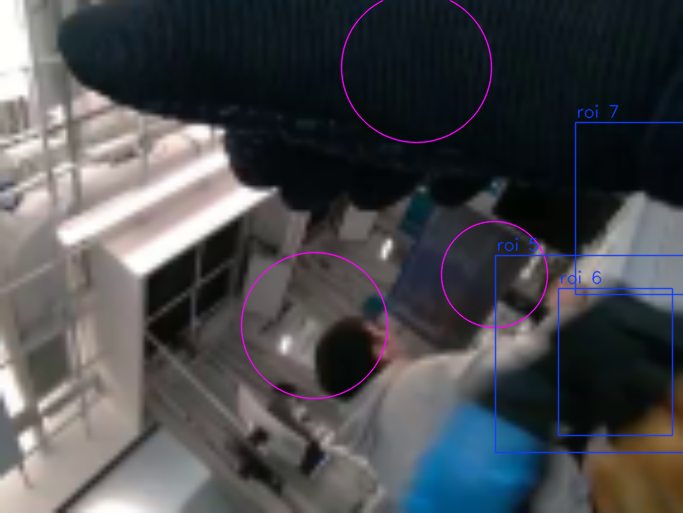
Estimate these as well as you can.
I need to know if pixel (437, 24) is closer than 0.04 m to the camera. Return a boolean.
False
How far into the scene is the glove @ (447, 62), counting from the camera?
0.063 m.
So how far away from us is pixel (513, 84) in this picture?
0.062 m.
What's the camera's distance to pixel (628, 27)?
0.056 m.
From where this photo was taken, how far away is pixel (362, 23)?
0.064 m.
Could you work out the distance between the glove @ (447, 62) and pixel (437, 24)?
0.004 m.
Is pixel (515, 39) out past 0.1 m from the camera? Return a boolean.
False
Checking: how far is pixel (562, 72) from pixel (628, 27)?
0.007 m.
